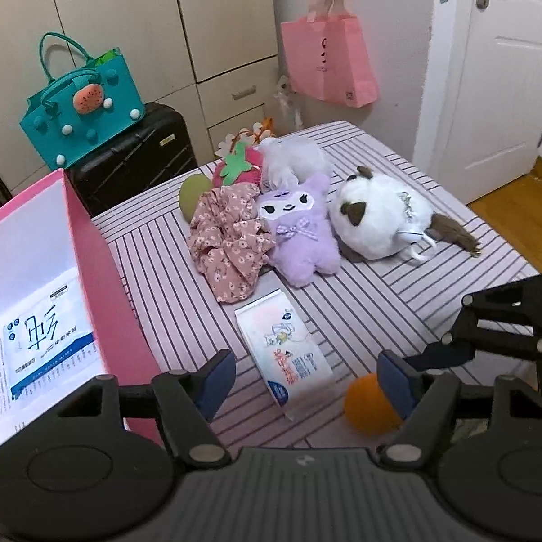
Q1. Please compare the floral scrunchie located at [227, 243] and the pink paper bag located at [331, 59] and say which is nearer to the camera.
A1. floral scrunchie

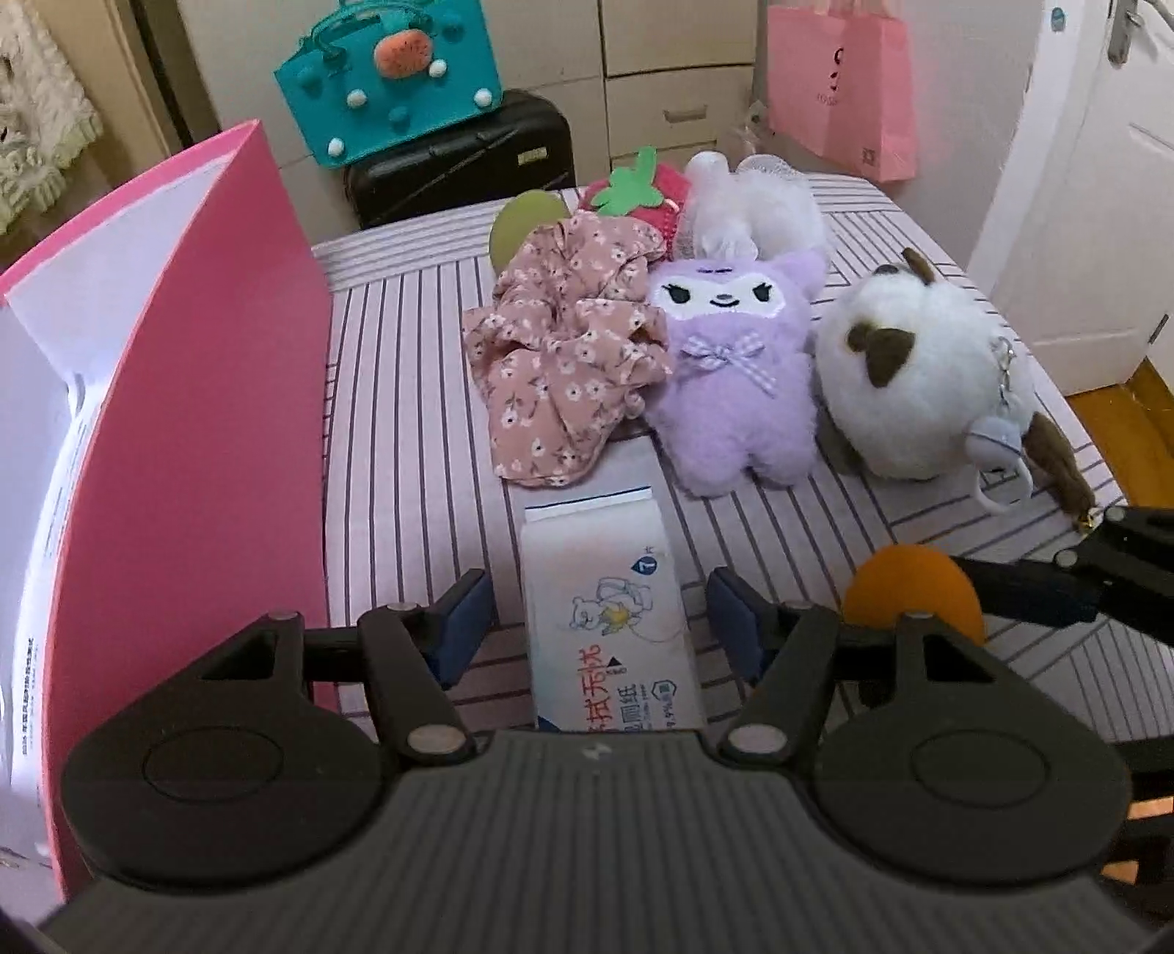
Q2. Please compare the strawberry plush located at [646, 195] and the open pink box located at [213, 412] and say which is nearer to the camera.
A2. open pink box

